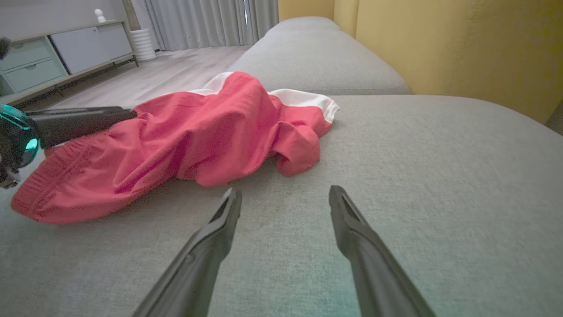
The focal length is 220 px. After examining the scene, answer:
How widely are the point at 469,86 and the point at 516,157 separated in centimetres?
34.6

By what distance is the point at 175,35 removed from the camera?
10.537 ft

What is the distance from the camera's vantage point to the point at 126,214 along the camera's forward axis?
185mm

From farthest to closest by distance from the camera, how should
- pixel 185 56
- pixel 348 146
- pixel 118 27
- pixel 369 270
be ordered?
pixel 185 56
pixel 118 27
pixel 348 146
pixel 369 270

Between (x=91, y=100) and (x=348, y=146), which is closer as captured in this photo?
(x=348, y=146)

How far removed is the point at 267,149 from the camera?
0.18 metres

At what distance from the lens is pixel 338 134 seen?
0.864 feet

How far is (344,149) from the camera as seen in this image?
0.24 metres

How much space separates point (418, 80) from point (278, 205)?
599mm

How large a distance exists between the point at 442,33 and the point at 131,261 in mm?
686

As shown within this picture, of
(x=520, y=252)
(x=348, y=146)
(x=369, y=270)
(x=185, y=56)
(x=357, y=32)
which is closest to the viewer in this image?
(x=369, y=270)

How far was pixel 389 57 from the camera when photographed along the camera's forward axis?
2.488ft

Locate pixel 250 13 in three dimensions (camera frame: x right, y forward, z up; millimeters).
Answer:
(-436, 3007, 2287)

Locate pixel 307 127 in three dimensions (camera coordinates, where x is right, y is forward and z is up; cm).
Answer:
(2.5, 21.6, 4.9)

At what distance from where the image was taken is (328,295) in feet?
0.44

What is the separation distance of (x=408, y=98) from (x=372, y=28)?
843mm

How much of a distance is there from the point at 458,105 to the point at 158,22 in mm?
4106

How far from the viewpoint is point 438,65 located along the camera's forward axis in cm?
49.4

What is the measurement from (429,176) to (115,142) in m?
0.28

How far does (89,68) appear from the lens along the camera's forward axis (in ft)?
6.35

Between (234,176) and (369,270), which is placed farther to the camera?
(234,176)

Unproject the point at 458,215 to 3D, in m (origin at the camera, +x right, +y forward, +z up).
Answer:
(0.139, 0.168, -0.031)
